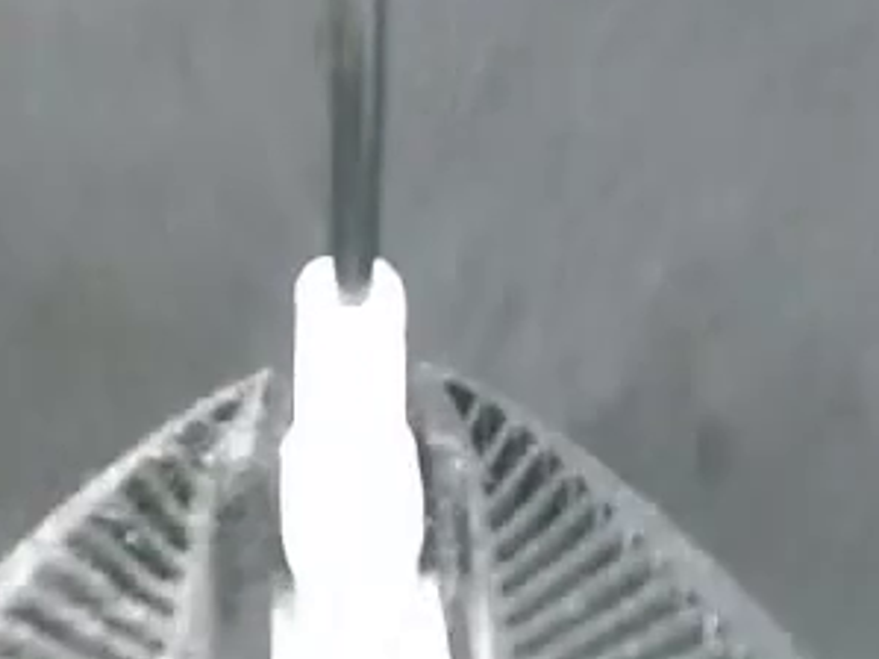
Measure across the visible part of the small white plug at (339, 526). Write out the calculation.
Actual size ≈ 1.3 cm
Endpoints: (280, 526), (424, 526)
Size in the image = 424 - 280 = 144 px
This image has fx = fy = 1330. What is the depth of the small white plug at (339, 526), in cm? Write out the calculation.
Depth = focal length * actual size / size in the image = 1330 * 1.3 / 144 = 12.0 cm
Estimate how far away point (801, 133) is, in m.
0.203
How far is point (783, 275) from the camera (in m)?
0.200
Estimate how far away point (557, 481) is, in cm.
11.1
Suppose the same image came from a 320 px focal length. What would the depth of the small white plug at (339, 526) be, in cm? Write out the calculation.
Depth = focal length * actual size / size in the image = 320 * 1.3 / 144 = 2.9 cm
